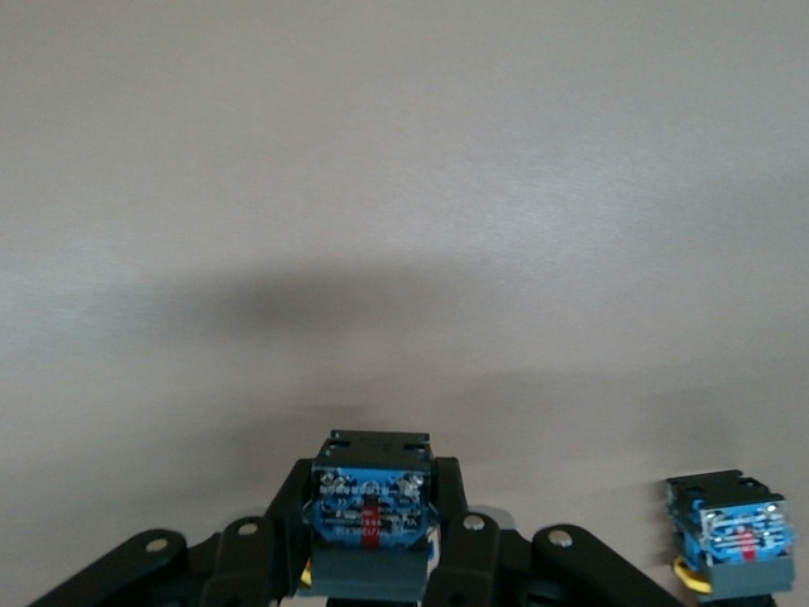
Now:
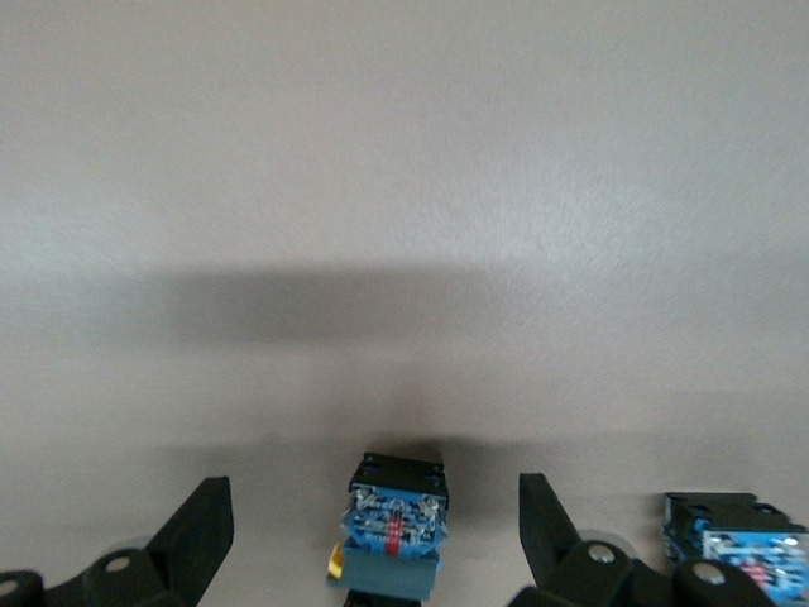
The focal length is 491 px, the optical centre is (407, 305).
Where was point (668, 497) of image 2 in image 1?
[668, 482]
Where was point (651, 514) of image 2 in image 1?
[656, 498]
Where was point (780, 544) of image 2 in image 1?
[763, 512]
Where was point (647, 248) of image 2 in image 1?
[626, 274]
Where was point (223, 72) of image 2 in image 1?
[240, 166]
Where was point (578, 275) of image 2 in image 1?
[570, 304]
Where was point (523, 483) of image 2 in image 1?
on the gripper
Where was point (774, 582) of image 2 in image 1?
[762, 543]
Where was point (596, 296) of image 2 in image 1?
[587, 320]
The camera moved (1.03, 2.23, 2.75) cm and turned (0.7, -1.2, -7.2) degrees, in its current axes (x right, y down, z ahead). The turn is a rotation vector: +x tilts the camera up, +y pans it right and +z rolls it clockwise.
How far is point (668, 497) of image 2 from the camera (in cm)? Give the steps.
Same point in image 1: (668, 482)
Lens distortion: small
Corrected for the turn = (668, 482) rotated by (-0.7, 1.2, 7.2) degrees = (657, 523)
Disparity in y = 523 − 497 = 26 px
Pixels from centre = 523 − 305 = 218 px
Depth = (focal length × move down − pixels from centre × move ahead) / disparity = (491 × 2.23 − 218 × 2.75) / 26 = (1094.93 − 599.5) / 26 = 495.43 / 26 = 19.1 cm
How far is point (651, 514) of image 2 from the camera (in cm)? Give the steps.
Same point in image 1: (656, 498)
Lens distortion: small
Corrected for the turn = (656, 498) rotated by (-0.7, 1.2, 7.2) degrees = (643, 538)
Disparity in y = 538 − 514 = 24 px
Pixels from centre = 538 − 305 = 233 px
Depth = (focal length × move down − pixels from centre × move ahead) / disparity = (491 × 2.23 − 233 × 2.75) / 24 = (1094.93 − 640.75) / 24 = 454.18 / 24 = 18.9 cm
